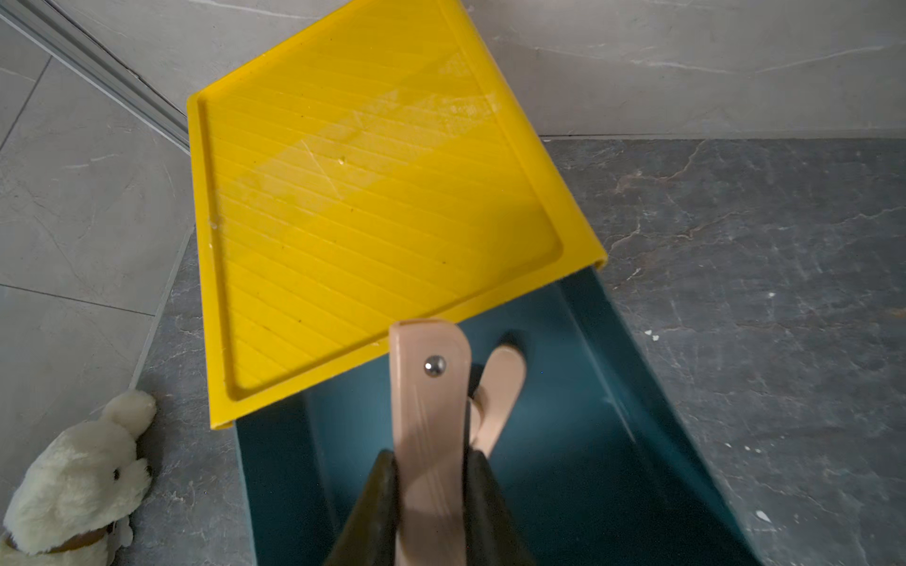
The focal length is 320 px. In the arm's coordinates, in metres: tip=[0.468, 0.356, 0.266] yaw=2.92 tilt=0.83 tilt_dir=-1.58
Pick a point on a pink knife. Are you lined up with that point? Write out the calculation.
Pink knife: at (426, 392)
Going straight down, the gripper lands at: (438, 464)
Gap right in the image ≈ 0.002 m
Gap up in the image ≈ 0.019 m
Image right, in the arm's axes = (cos(yaw), sin(yaw)) = (cos(2.92), sin(2.92)) = (-0.976, 0.220)
Image up, in the arm's axes = (-sin(yaw), cos(yaw)) = (-0.220, -0.976)
Move = gap right × image right + gap up × image up = 0.002 × (-0.976, 0.220) + 0.019 × (-0.220, -0.976) = (-0.006, -0.018) m
Goal = tip + move = (0.468, 0.356) + (-0.006, -0.018) = (0.462, 0.338) m
Length of the move = √((-0.006)² + (-0.018)²) = 0.019 m
Lined up (within 0.02 m)? 0.019 < 0.02, so yes
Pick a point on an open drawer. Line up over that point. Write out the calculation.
Open drawer: at (612, 416)
Going straight down, the gripper lands at: (438, 464)
Gap right in the image ≈ 0.073 m
Gap up in the image ≈ 0.011 m
Image right, in the arm's axes = (cos(yaw), sin(yaw)) = (cos(2.92), sin(2.92)) = (-0.976, 0.220)
Image up, in the arm's axes = (-sin(yaw), cos(yaw)) = (-0.220, -0.976)
Move = gap right × image right + gap up × image up = 0.073 × (-0.976, 0.220) + 0.011 × (-0.220, -0.976) = (-0.074, 0.005) m
Goal = tip + move = (0.468, 0.356) + (-0.074, 0.005) = (0.394, 0.361) m
Length of the move = √((-0.074)² + 0.005²) = 0.074 m
Lined up before the move (within 0.02 m)? 0.074 ≥ 0.02, so no
